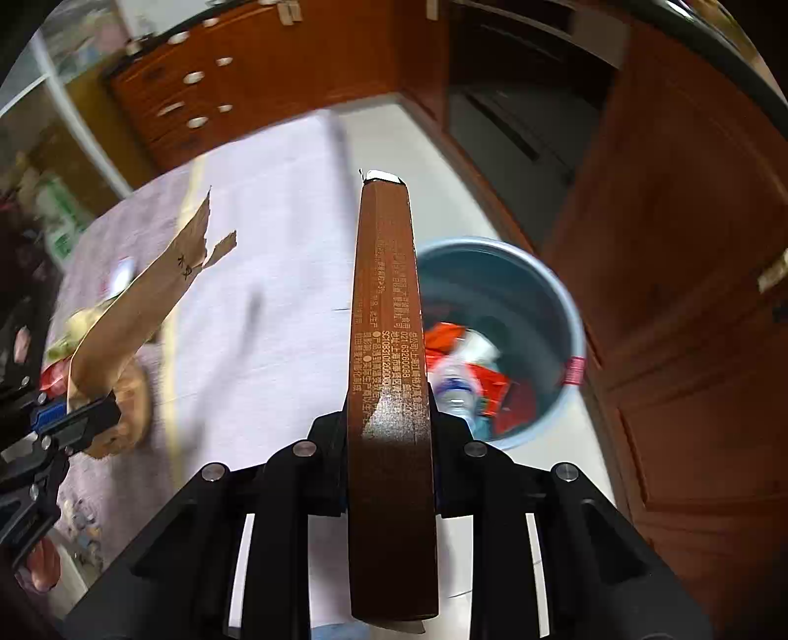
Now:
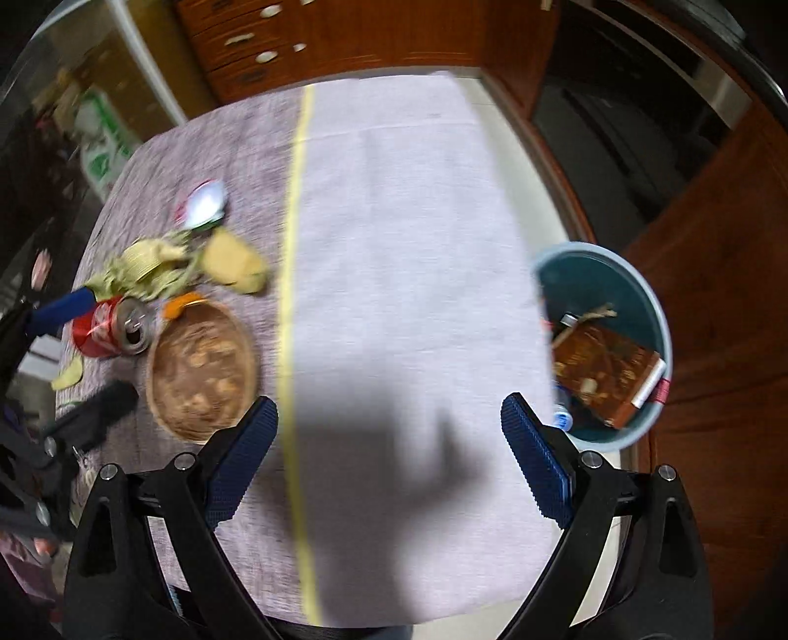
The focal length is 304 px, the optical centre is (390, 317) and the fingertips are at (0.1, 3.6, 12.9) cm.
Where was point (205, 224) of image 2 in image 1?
[119, 293]
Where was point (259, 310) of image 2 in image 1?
[153, 354]
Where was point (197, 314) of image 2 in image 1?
[113, 363]
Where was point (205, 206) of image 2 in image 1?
[120, 278]
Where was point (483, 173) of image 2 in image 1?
[321, 202]
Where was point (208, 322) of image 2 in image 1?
[121, 368]
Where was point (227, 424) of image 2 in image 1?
[135, 443]
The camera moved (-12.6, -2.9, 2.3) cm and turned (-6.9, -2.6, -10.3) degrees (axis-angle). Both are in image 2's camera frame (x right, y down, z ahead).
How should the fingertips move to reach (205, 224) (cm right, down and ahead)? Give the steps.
In image 1: (119, 293)
Lens distortion: too large to triangulate
Estimated depth ≈ 23.8 cm
Right of the camera ≈ -17.4 cm
Down from the camera ≈ -8.8 cm
Offset = (right, down, depth) - fingertips = (-17.4, -8.8, 23.8) - (0.1, 3.6, 12.9) = (-17.5, -12.4, 10.9) cm
Between the fingers? no
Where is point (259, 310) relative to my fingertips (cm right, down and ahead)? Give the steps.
In image 1: (153, 354)
Lens distortion: too large to triangulate
Estimated depth ≈ 22.9 cm
Right of the camera ≈ -10.6 cm
Down from the camera ≈ -0.6 cm
Offset = (right, down, depth) - fingertips = (-10.6, -0.6, 22.9) - (0.1, 3.6, 12.9) = (-10.7, -4.2, 10.0) cm
Between the fingers? no
